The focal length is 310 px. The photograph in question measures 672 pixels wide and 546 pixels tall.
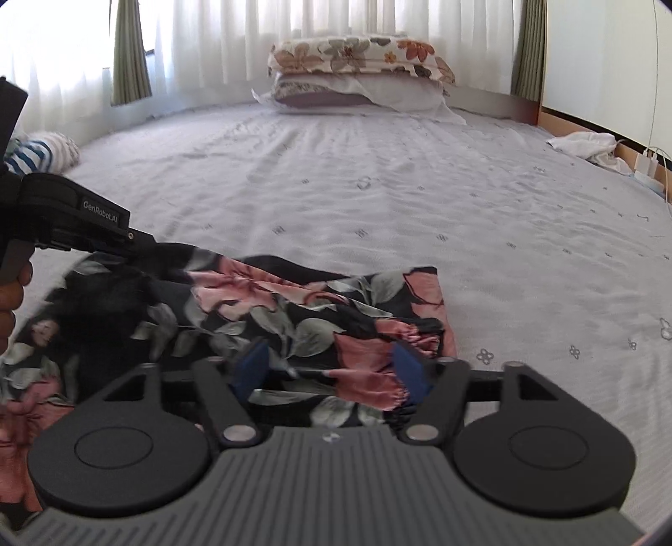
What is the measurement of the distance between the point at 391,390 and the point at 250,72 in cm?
167.6

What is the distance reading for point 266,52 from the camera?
130.4cm

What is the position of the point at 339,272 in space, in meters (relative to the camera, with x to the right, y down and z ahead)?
(0.005, 0.004, 0.262)

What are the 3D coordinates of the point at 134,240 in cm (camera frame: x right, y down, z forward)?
(-16.3, -2.3, 22.2)

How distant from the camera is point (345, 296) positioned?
20.6cm

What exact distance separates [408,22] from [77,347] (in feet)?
5.735

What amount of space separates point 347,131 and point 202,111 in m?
1.042

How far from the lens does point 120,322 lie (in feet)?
0.581

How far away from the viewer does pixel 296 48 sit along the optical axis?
0.948 m

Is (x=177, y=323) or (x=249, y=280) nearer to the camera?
(x=177, y=323)

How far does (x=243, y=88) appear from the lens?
1.426 metres

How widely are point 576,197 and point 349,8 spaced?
54.61 inches

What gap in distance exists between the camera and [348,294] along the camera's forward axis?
21.2 cm

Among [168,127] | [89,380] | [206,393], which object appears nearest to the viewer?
[206,393]

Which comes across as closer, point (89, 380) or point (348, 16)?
point (89, 380)

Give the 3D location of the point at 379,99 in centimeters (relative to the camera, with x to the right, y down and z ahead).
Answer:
(17.2, -62.2, 104.1)

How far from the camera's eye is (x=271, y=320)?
18.0cm

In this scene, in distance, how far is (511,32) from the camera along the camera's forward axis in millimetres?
1127

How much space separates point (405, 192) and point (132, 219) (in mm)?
373

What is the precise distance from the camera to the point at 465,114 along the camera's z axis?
1304 millimetres

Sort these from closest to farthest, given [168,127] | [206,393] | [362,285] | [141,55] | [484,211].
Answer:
[206,393]
[362,285]
[484,211]
[168,127]
[141,55]

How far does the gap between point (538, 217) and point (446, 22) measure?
1451mm

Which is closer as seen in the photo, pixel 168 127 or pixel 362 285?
pixel 362 285
